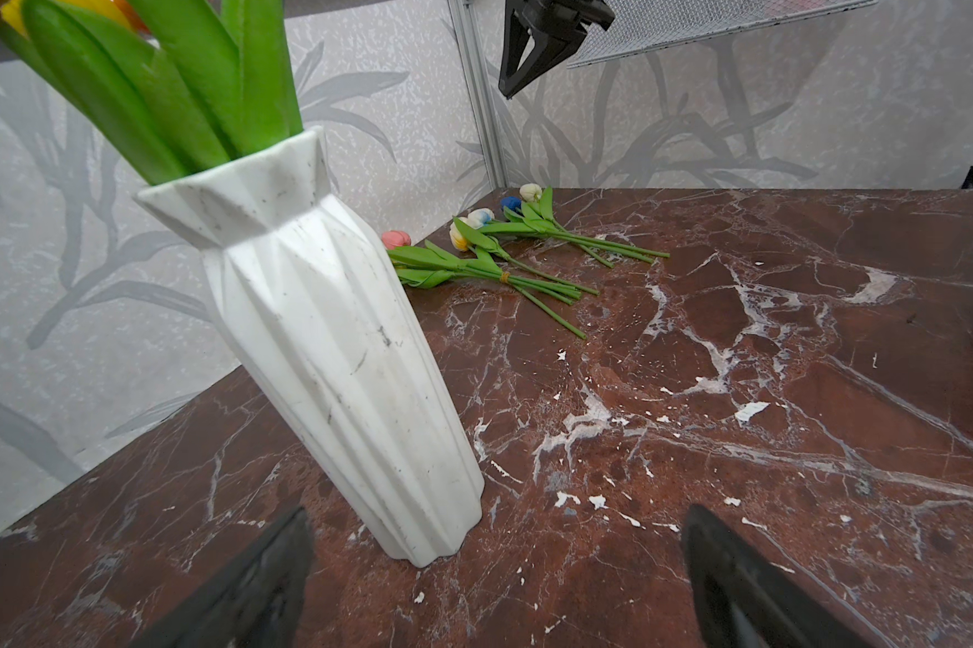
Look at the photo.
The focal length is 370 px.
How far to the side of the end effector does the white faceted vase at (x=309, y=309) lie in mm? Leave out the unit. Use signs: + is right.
-76
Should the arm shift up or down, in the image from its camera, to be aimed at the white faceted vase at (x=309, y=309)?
up
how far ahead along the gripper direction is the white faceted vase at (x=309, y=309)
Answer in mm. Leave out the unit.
78
